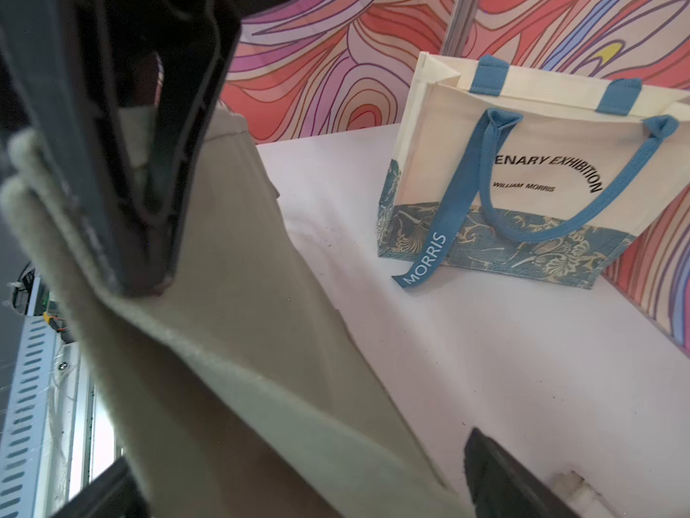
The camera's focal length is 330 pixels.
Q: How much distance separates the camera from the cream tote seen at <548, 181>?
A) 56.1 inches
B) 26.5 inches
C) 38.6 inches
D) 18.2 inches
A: D
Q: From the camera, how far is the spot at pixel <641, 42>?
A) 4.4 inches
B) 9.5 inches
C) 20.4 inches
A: C
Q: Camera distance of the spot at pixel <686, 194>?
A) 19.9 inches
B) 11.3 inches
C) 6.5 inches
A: A
